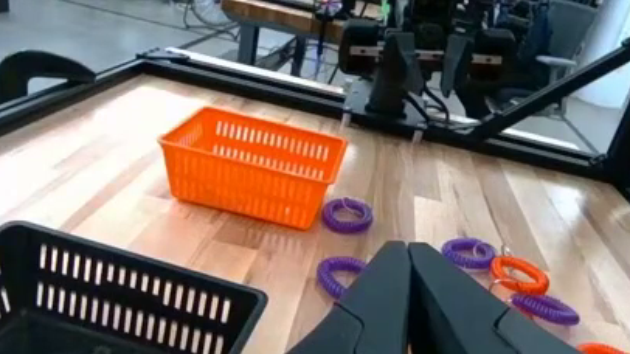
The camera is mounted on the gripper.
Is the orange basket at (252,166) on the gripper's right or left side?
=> left
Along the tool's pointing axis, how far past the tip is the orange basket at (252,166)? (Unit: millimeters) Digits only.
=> 300
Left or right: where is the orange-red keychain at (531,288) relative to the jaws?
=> right
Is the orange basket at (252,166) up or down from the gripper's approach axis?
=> down
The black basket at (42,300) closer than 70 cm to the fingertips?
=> Yes
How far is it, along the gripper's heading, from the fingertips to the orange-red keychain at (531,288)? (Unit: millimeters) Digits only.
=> 264
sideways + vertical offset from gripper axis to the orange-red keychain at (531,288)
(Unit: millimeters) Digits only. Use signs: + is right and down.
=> (124, 168)
